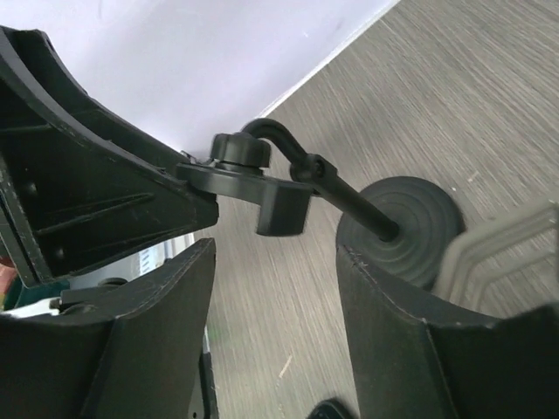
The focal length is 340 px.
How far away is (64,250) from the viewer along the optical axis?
150 millimetres

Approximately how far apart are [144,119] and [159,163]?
0.342 meters

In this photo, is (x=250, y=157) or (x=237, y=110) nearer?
(x=250, y=157)

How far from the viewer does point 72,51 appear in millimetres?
423

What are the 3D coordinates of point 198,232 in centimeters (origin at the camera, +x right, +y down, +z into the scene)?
(-11.8, 3.4, 49.0)

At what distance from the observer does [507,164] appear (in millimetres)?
270

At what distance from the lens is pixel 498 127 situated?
0.930 ft

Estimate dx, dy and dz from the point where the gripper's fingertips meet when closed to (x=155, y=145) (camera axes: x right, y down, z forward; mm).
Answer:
(-81, -61, 78)

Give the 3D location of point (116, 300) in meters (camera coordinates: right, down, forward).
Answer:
(-0.038, 0.021, 0.079)

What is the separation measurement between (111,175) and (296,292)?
245 millimetres

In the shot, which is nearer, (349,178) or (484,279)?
(484,279)

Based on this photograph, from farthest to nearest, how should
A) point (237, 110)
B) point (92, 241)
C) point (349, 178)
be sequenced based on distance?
point (237, 110), point (349, 178), point (92, 241)

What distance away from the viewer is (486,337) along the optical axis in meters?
0.044

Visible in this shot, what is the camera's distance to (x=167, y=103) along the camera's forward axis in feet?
1.680

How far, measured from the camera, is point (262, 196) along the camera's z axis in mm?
158

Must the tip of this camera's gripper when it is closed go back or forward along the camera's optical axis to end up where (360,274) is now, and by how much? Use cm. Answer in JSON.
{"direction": "back", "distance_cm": 4.7}

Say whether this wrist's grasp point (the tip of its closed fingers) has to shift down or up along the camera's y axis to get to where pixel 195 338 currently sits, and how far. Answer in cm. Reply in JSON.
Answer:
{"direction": "down", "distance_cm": 2.5}

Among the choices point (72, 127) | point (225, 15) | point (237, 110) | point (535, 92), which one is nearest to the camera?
point (72, 127)

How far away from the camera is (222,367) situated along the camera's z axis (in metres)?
0.382

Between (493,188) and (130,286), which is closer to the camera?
(130,286)

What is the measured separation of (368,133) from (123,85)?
0.344 meters

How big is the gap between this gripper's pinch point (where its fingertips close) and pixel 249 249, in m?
0.272

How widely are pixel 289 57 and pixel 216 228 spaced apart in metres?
0.267

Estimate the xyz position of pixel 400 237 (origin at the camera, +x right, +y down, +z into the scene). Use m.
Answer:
(0.101, 0.024, 0.288)

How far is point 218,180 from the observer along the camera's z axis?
0.532 feet

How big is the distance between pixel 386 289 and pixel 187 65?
46.7 cm

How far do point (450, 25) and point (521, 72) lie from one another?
97 millimetres
